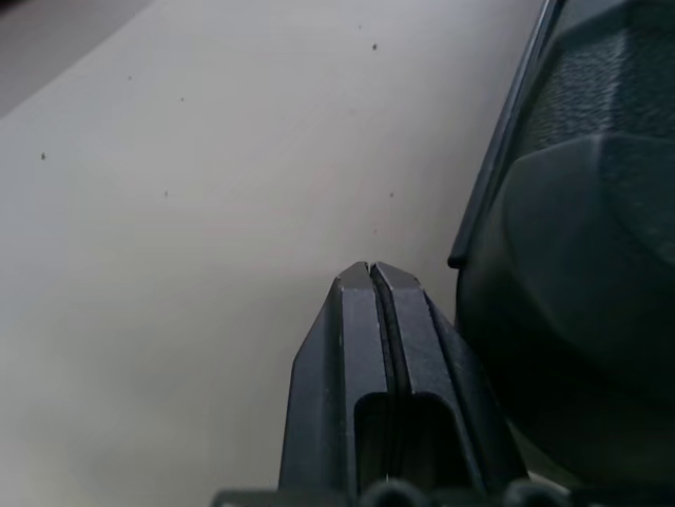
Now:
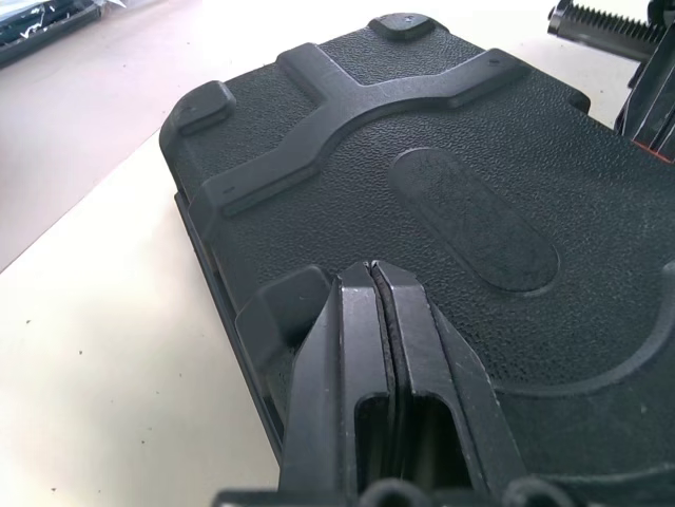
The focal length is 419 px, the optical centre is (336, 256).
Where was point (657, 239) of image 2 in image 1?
out of view
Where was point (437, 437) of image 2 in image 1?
on the gripper
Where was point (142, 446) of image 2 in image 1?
[255, 153]
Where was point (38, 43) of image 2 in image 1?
out of view
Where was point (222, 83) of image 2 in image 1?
out of view
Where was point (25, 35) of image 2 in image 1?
out of view
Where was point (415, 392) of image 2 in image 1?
on the gripper
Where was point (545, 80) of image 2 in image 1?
out of view
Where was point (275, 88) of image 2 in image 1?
out of view
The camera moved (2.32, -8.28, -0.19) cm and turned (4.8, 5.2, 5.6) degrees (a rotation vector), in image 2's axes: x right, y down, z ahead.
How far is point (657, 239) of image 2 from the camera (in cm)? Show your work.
Same point in image 1: out of view, so can't triangulate
Estimated depth ≈ 11.6 cm
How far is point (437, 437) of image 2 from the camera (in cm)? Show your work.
Same point in image 1: it moves with the camera, so can't triangulate
Estimated depth ≈ 5.9 cm
